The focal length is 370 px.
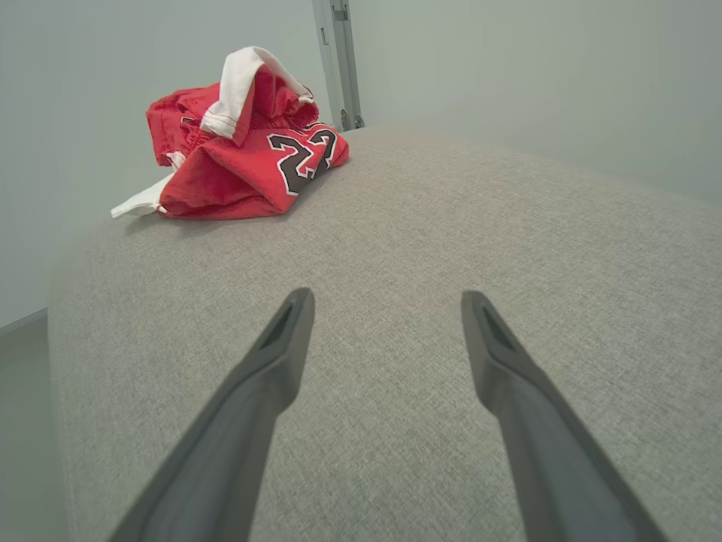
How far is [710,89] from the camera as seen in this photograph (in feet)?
1.468

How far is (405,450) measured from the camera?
0.157 metres

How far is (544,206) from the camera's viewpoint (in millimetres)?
290

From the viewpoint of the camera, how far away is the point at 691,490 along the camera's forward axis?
0.125 m

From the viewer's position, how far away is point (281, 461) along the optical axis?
0.167 meters

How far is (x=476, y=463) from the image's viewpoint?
5.79 inches

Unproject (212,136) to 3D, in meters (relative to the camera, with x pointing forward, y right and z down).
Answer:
(0.317, -0.126, -0.114)

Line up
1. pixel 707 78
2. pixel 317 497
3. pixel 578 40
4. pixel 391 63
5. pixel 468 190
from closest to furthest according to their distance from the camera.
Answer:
pixel 317 497 < pixel 468 190 < pixel 707 78 < pixel 578 40 < pixel 391 63

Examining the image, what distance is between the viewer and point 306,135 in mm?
400

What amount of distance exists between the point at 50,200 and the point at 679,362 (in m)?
0.938

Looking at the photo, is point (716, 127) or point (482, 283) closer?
point (482, 283)

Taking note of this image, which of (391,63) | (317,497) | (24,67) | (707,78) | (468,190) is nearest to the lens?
(317,497)

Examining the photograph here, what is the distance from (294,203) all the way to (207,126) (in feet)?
0.316

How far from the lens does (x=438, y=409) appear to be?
6.59 inches

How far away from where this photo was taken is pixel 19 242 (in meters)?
0.708

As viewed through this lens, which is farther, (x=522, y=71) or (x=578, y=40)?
(x=522, y=71)

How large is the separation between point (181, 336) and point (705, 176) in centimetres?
67.8

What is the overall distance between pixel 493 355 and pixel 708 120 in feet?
2.034

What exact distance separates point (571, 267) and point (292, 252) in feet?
0.637

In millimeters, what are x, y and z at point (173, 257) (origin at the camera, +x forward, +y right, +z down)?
(320, -160, -12)

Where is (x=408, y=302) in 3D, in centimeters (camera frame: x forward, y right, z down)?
(22.4, 2.9, 1.9)

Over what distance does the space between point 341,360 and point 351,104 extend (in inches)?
37.86

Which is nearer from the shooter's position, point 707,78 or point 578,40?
point 707,78
